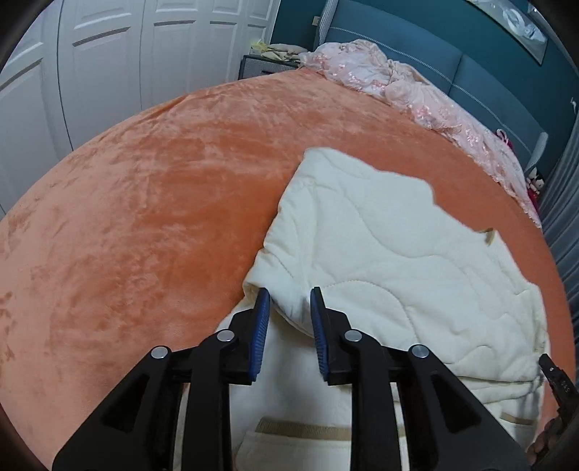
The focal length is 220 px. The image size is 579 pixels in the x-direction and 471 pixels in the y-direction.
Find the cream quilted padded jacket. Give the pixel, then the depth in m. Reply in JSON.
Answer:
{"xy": [391, 261], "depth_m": 0.187}

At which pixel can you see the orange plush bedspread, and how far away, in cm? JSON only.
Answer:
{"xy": [144, 225], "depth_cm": 17.0}

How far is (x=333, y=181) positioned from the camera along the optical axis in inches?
9.01

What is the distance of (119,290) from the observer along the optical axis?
0.129m

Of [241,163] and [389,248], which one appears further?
[241,163]

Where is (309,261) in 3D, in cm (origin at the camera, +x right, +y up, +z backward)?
(1.5, -1.9, -16.7)

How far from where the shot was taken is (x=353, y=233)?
0.635ft

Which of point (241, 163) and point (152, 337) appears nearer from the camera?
point (152, 337)

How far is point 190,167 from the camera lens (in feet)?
0.762

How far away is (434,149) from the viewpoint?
58.4cm

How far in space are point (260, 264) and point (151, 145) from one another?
0.239 m

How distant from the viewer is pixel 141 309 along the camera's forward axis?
12.8 cm

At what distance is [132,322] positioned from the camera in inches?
4.70

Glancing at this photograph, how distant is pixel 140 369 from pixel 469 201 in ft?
2.008

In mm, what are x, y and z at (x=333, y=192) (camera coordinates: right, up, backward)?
(44, 43, -217)

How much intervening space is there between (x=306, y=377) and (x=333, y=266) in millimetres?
86

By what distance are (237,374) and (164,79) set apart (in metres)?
1.255

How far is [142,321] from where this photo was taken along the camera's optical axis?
0.123 metres

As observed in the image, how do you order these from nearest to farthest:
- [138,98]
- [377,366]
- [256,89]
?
[377,366], [256,89], [138,98]
